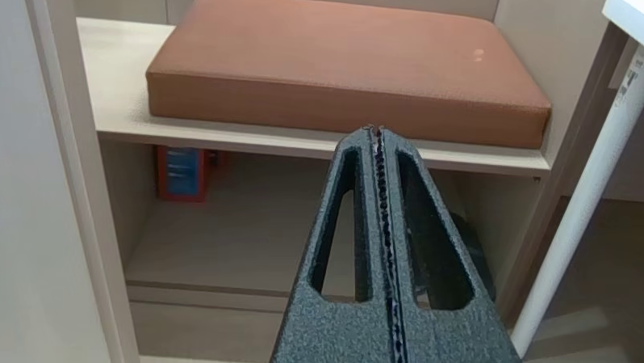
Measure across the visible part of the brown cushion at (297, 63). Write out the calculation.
True size: about 68.1 cm
Edges: (158, 51), (535, 84)
Size in pixels = sqrt((535 - 158)^2 + (84 - 51)^2) = 378 px
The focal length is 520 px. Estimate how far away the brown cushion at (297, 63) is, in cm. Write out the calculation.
Distance = focal length * true size / size in pixels = 520 * 68.1 / 378 = 93.7 cm
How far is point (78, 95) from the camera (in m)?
0.554
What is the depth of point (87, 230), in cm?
62.9
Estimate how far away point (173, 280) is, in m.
1.100
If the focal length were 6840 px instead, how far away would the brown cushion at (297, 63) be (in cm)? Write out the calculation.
Distance = focal length * true size / size in pixels = 6840 * 68.1 / 378 = 1232.3 cm
